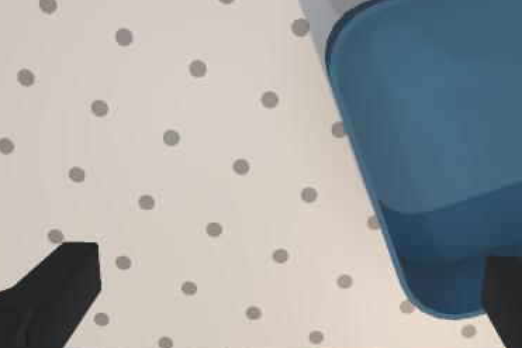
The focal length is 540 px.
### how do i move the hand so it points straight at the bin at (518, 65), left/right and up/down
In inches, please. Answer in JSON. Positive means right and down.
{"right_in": 5.4, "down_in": -0.8}

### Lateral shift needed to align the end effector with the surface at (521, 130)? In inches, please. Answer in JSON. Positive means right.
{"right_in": 5.7}

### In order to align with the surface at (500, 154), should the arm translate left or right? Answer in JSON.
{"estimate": "right"}

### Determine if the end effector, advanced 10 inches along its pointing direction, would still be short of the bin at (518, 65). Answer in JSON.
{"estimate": false}

